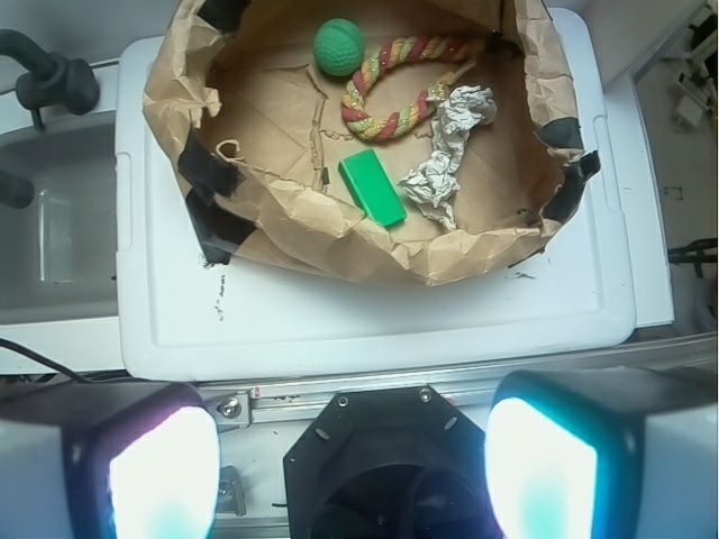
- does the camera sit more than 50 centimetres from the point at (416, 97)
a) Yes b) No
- b
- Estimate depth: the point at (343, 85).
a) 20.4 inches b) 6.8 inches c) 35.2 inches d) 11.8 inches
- d
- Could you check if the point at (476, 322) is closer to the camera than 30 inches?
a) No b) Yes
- b
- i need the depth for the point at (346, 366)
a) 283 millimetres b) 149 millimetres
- a
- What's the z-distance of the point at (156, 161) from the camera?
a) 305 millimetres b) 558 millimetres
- a
